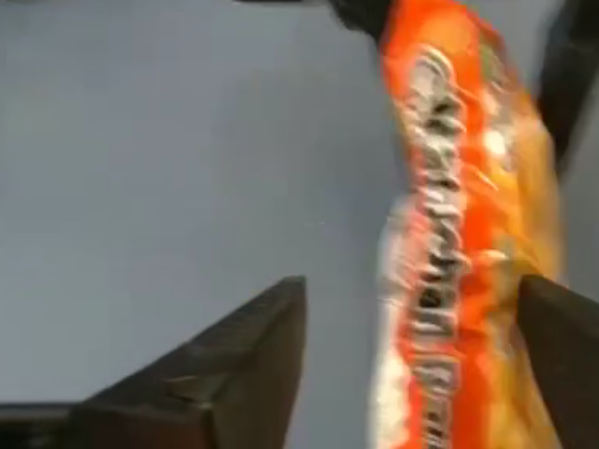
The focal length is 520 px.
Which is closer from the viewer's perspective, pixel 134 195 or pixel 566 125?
pixel 566 125

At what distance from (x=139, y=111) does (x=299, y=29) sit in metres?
0.094

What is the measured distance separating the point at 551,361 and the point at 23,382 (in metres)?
0.222

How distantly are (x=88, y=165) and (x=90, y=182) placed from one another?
0.034 feet

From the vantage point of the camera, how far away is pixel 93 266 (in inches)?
9.81

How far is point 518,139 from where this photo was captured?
0.102m

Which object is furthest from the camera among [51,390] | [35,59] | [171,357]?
[35,59]

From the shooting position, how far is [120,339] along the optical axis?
0.764ft

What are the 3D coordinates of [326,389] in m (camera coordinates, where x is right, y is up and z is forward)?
(0.011, -0.065, 0.206)

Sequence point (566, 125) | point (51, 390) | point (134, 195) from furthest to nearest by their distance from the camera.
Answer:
1. point (134, 195)
2. point (51, 390)
3. point (566, 125)

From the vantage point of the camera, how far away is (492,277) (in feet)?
0.323

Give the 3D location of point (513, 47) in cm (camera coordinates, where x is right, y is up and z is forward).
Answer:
(10.7, 8.9, 24.4)

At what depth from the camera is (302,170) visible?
244 millimetres

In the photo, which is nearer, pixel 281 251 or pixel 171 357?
pixel 171 357

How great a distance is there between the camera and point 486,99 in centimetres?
10.2

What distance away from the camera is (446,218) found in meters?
0.101

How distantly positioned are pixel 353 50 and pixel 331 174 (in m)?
0.072

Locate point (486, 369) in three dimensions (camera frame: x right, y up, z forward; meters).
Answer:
(0.036, -0.028, 0.098)

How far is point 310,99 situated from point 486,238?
175 millimetres

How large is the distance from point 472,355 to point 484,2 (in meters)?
0.223

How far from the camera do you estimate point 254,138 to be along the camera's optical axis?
0.256m

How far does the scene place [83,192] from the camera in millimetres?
265
